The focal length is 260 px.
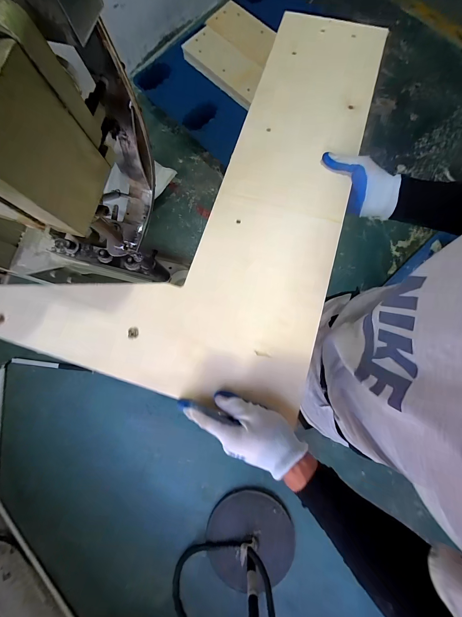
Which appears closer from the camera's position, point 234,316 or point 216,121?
point 234,316

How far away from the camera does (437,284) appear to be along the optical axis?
23.3 cm

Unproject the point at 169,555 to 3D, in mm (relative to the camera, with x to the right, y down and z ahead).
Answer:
(-291, 1158, 1308)

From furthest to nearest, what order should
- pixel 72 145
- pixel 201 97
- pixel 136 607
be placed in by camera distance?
pixel 201 97 → pixel 136 607 → pixel 72 145

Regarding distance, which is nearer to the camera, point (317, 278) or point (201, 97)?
point (317, 278)

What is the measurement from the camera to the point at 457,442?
0.603 feet

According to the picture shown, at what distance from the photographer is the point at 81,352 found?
0.396 meters

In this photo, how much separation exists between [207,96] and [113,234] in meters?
1.586

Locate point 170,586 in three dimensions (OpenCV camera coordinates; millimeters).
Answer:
(-281, 1276, 1287)

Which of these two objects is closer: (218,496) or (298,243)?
(298,243)

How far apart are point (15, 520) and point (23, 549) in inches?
5.56

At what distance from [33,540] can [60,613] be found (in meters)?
0.317

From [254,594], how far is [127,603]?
681 mm

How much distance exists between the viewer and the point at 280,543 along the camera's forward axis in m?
1.336

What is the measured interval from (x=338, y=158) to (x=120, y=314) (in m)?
0.448

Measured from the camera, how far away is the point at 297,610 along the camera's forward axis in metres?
1.263

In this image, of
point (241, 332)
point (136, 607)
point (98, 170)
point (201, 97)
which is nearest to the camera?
point (98, 170)

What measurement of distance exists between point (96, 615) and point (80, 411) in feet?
2.863

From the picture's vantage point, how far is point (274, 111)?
0.470 metres

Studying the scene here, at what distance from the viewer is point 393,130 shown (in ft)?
4.901

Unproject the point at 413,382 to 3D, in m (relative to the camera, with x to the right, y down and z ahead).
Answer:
(0.161, 0.063, 0.229)

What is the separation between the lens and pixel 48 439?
1.314 m

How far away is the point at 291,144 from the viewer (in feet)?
1.529
